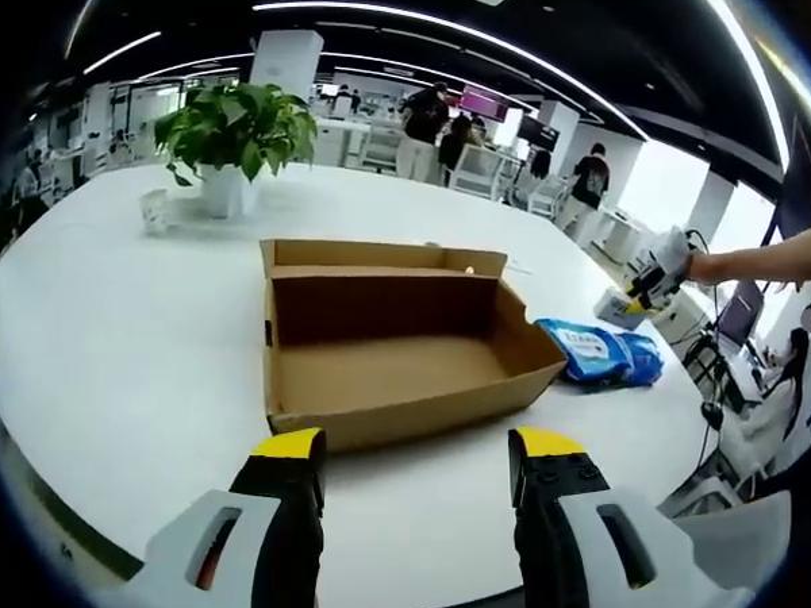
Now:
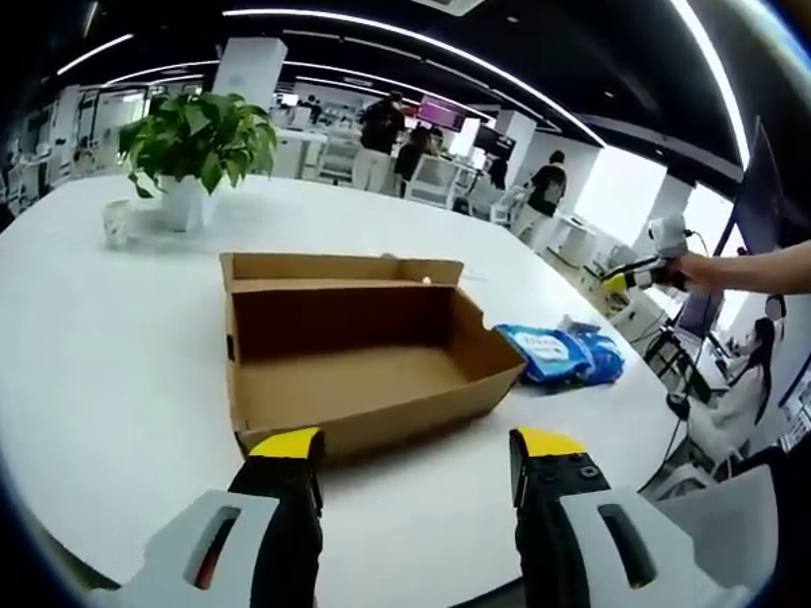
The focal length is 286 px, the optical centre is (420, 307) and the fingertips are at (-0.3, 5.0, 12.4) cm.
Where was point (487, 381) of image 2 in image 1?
[526, 377]
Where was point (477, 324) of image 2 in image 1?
[520, 318]
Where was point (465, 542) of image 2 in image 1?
[487, 540]
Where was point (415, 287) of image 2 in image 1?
[458, 277]
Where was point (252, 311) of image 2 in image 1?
[292, 297]
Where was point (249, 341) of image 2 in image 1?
[288, 326]
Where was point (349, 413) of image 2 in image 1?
[387, 403]
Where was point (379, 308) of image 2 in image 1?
[421, 298]
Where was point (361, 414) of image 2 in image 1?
[398, 404]
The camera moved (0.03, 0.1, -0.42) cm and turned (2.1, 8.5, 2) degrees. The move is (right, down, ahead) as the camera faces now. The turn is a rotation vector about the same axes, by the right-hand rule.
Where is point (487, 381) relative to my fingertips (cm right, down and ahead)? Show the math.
Same point in image 1: (526, 377)
Lens distortion: small
With the camera's turn undone = (526, 377) rotated by (-2.1, -8.5, -2) degrees = (483, 382)
Shift in x = 483 - 487 = -4 px, too small to triangulate
Estimated depth ~ 26.6 cm
Right of the camera ~ 6.5 cm
Down from the camera ~ 7.3 cm
Offset = (right, down, depth) - fingertips = (6.5, 7.3, 26.6) - (-0.3, 5.0, 12.4) = (6.8, 2.3, 14.2) cm
Would closing now pinch that exact spot? no
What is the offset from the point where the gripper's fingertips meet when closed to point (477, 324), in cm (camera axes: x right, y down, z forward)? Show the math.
Same point in image 1: (520, 318)
Lens distortion: small
With the camera's turn undone = (520, 318) rotated by (-2.1, -8.5, -2) degrees = (475, 325)
Shift in x = 475 - 477 = -2 px, too small to triangulate
Estimated depth ~ 36.2 cm
Right of the camera ~ 7.4 cm
Down from the camera ~ 2.3 cm
Offset = (right, down, depth) - fingertips = (7.4, 2.3, 36.2) - (-0.3, 5.0, 12.4) = (7.7, -2.7, 23.8) cm
Would closing now pinch that exact spot? no
